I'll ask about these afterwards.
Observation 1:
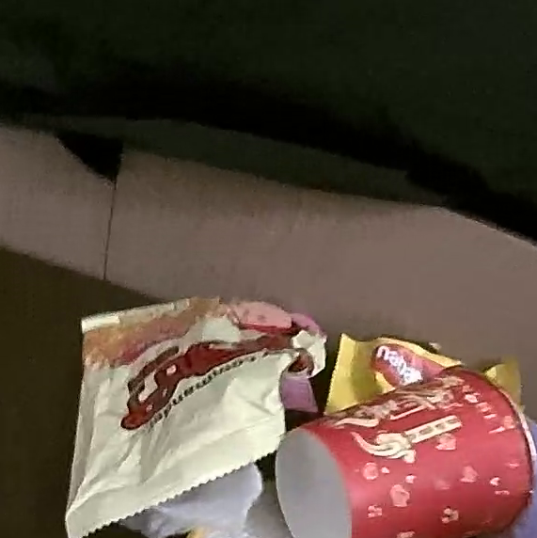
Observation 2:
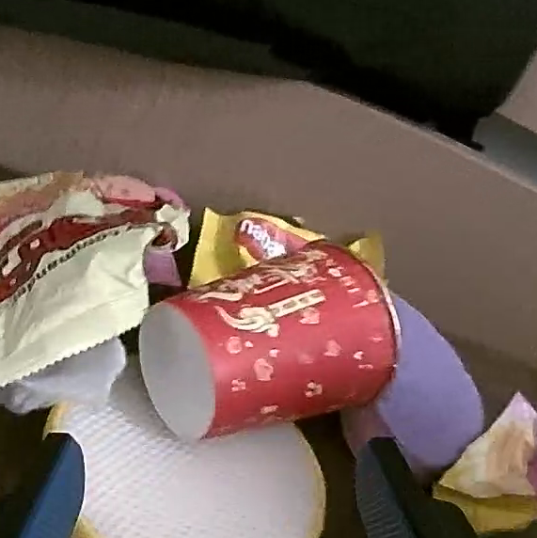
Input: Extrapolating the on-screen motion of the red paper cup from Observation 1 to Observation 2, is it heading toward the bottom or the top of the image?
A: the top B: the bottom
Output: A
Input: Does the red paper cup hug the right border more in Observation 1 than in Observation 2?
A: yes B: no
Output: A
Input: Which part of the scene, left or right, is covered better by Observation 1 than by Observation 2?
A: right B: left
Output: B
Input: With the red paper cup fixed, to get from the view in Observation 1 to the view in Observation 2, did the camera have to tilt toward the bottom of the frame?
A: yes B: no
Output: A
